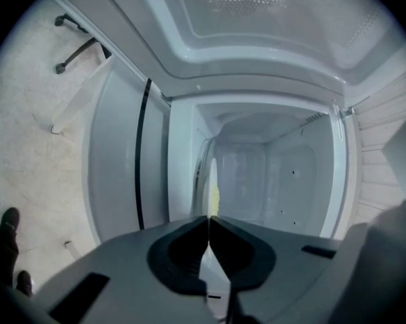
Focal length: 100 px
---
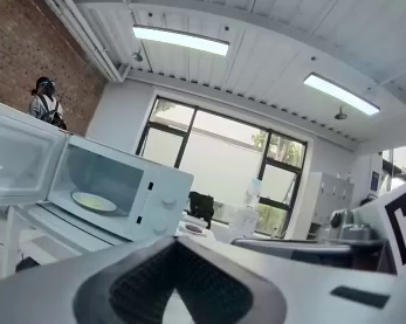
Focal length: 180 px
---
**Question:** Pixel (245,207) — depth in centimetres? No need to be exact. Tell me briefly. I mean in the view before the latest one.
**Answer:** The depth of pixel (245,207) is 31 cm.

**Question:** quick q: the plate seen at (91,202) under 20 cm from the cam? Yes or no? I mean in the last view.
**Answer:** No.

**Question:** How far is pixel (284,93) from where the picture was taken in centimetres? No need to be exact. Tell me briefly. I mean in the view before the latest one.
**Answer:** Pixel (284,93) sits 9 cm from the camera.

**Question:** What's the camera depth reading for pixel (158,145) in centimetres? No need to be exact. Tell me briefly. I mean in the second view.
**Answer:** Looking through the camera, pixel (158,145) is about 320 cm away.

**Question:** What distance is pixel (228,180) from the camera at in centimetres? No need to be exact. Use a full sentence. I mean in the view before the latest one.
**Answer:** The distance from the camera to pixel (228,180) comes out to 32 cm.

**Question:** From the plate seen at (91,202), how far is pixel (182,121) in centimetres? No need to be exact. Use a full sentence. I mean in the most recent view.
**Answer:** Going straight from the plate seen at (91,202) to pixel (182,121) covers 288 cm.

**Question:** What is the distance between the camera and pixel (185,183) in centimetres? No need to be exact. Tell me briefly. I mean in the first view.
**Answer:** Pixel (185,183) is at a depth of 12 cm.

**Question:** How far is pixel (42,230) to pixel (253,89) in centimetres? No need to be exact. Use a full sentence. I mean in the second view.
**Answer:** In the real scene, pixel (42,230) and pixel (253,89) are separated by 314 cm, point to point.

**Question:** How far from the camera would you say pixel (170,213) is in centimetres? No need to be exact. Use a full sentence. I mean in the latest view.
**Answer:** From the look of it, pixel (170,213) is 43 cm from the camera.

